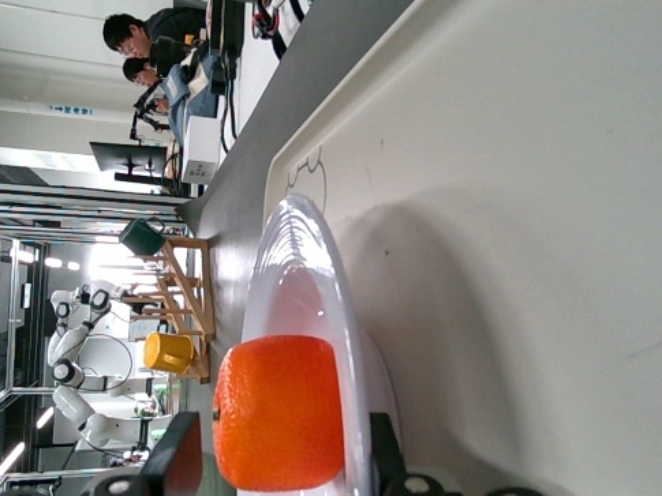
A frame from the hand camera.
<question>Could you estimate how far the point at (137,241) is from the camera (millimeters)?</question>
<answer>1060 mm.</answer>
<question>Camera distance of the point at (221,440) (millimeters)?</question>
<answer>217 mm.</answer>
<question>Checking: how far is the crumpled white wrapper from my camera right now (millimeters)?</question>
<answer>I'd need a view that shows the crumpled white wrapper, and this one doesn't.</answer>
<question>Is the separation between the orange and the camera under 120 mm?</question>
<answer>Nope.</answer>
